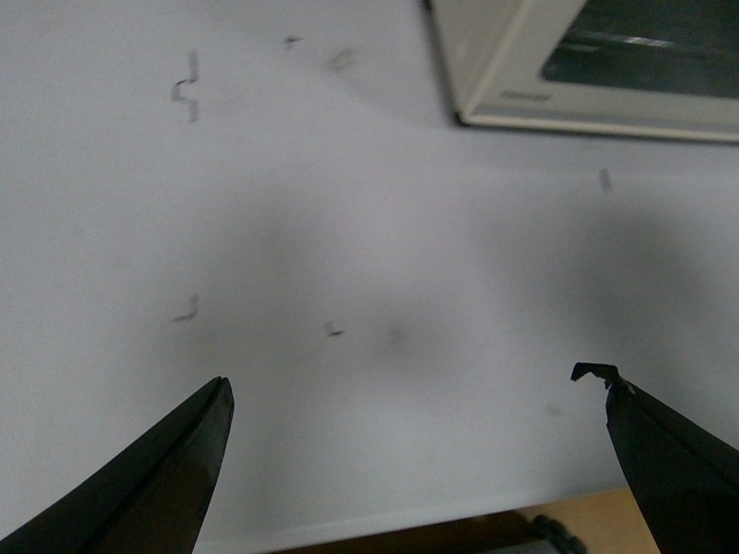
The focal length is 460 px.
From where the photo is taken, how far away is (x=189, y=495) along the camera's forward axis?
8.2cm

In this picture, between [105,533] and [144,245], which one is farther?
[144,245]

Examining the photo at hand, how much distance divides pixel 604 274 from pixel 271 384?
240mm

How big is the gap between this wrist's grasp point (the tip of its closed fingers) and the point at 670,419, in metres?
0.050

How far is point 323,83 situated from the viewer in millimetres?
347

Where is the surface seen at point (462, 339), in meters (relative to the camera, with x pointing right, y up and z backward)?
(0.057, -0.035, -0.283)

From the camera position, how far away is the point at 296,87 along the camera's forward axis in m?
0.342

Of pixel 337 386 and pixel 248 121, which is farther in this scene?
pixel 248 121

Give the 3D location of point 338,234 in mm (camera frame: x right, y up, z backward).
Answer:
(-19, 31, -298)

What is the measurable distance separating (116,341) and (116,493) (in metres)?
0.205

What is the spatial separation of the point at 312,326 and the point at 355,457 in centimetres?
7.7

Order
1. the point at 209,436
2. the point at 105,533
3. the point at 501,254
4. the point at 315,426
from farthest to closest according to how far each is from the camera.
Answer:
1. the point at 501,254
2. the point at 315,426
3. the point at 209,436
4. the point at 105,533

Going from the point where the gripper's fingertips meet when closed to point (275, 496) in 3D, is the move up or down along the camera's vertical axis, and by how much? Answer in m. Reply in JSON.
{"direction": "down", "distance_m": 0.085}

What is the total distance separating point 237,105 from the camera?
0.325 metres

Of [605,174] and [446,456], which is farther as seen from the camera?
[605,174]

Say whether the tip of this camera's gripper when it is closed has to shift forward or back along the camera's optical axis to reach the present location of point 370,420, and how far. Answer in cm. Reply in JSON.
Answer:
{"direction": "forward", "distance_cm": 15.1}

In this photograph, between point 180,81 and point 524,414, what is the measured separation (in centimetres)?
32.1

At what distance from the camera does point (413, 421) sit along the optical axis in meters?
0.257

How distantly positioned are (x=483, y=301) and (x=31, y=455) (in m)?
0.257

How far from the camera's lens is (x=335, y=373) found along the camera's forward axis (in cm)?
26.0

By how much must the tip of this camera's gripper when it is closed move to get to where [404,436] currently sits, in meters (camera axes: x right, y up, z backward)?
(0.011, -0.063, -0.151)

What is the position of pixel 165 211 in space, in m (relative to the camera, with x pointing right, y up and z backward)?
(-0.125, 0.044, -0.281)

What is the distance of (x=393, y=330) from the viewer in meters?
0.278

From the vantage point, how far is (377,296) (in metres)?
0.285

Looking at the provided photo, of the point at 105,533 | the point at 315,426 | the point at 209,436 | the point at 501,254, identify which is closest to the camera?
the point at 105,533

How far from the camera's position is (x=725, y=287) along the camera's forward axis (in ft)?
1.126
